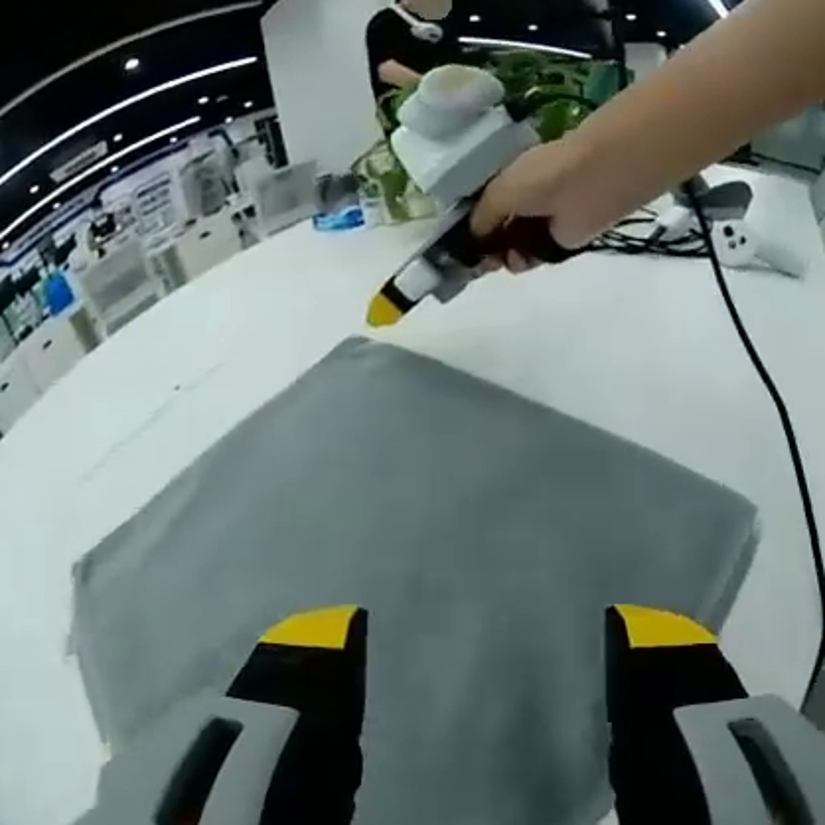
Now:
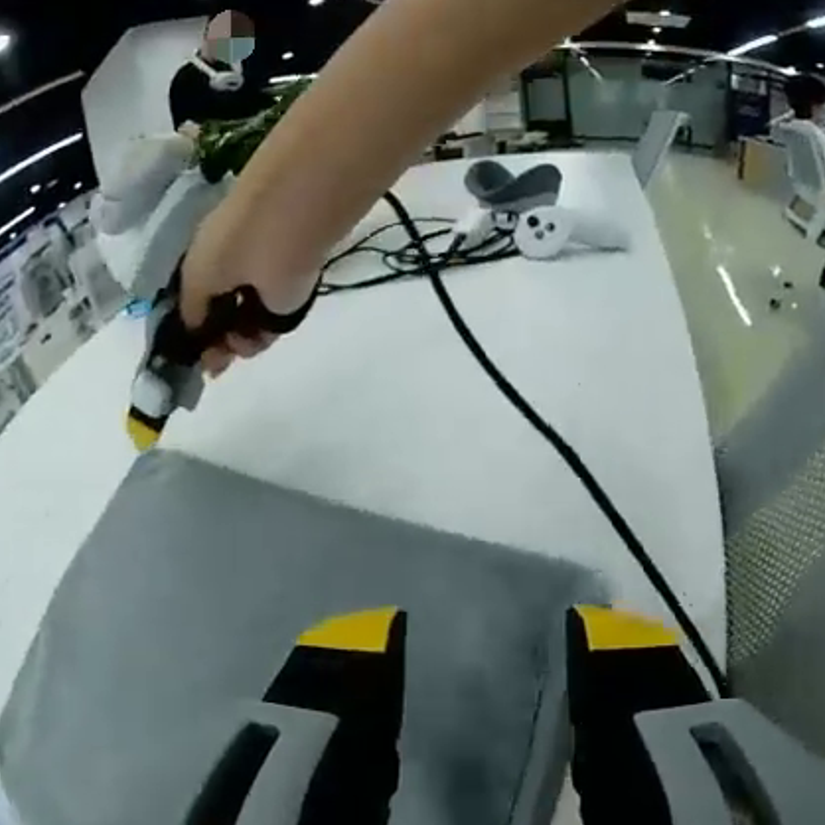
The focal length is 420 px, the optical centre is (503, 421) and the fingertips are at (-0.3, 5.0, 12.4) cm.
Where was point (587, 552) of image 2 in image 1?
[753, 493]
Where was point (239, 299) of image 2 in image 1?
[536, 224]
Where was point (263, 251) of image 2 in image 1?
[576, 192]
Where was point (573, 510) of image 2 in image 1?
[754, 455]
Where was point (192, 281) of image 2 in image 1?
[498, 197]
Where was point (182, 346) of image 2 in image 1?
[466, 248]
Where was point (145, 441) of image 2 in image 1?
[384, 319]
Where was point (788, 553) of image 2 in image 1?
out of view
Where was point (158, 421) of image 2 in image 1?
[409, 304]
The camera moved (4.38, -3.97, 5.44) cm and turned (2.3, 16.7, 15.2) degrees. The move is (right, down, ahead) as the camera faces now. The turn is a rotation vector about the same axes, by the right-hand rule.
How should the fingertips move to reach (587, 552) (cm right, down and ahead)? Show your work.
Match in image 1: (753, 493)
Lens distortion: noticeable, but triangulation still works here
Corrected for the turn = (753, 493) rotated by (-2.3, -16.7, -15.2) degrees = (621, 455)
Shift in y = 455 - 552 = -97 px
Pixels from centre = 455 - 421 = 34 px
Depth = (focal length * move down - pixels from centre * move ahead) / shift = (420 * (-3.97) - 34 * 5.44) / (-97) = (-1667.4 - 184.96) / (-97) = -1852.36 / (-97) = 19.1 cm
Right of the camera: about 4.0 cm
Down from the camera: about 6.3 cm
From the fingertips = (right, down, depth) - fingertips = (4.0, 6.3, 19.1) - (-0.3, 5.0, 12.4) = (4.3, 1.3, 6.7) cm
Between the fingers? no
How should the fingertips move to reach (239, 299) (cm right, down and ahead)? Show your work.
Match in image 1: (536, 224)
Lens distortion: too large to triangulate
Depth by eye: about 17.7 cm
Right of the camera: about -13.5 cm
Down from the camera: about -6.2 cm
From the fingertips = (right, down, depth) - fingertips = (-13.5, -6.2, 17.7) - (-0.3, 5.0, 12.4) = (-13.2, -11.2, 5.3) cm
Between the fingers? no
